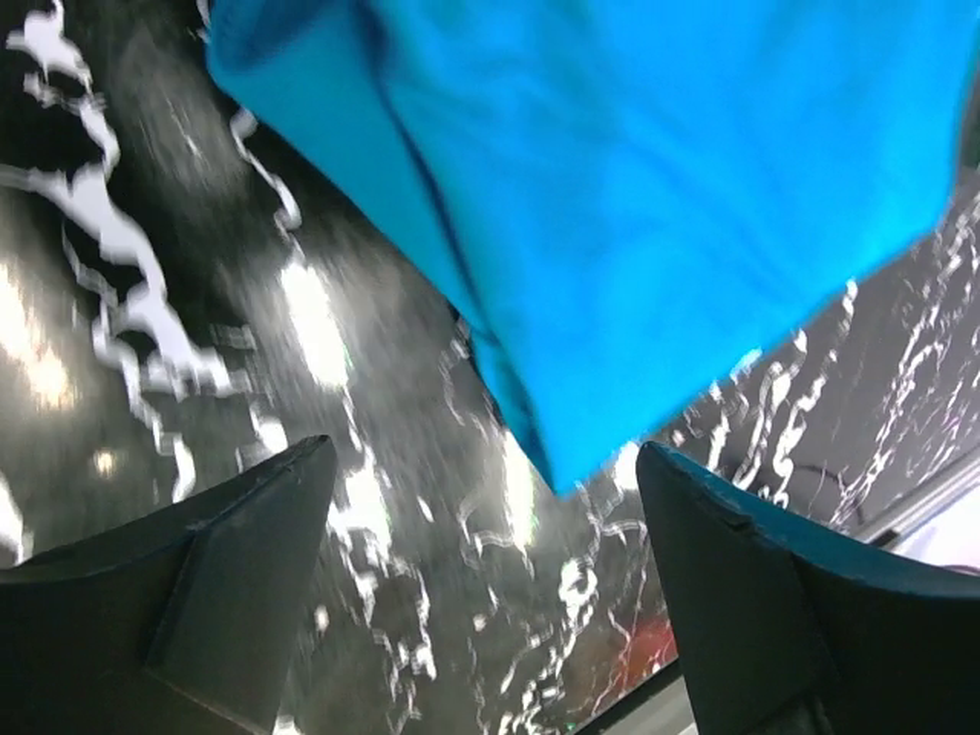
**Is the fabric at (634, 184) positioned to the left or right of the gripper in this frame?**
right

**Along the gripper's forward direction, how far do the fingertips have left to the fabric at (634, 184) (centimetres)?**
6.4 cm

